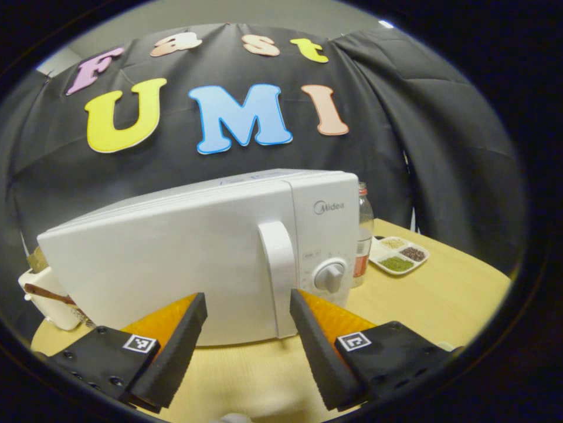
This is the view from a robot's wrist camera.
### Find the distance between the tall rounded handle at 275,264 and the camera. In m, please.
0.147 meters, roughly.

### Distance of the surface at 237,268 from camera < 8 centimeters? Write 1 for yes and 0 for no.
0

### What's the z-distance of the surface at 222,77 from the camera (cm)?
About 56.4 centimeters from the camera.

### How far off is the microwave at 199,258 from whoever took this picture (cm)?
I'd estimate 15.4 centimeters.

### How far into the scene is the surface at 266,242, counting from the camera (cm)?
Roughly 14.9 centimeters.

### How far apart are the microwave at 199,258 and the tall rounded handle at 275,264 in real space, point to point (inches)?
2.8 inches

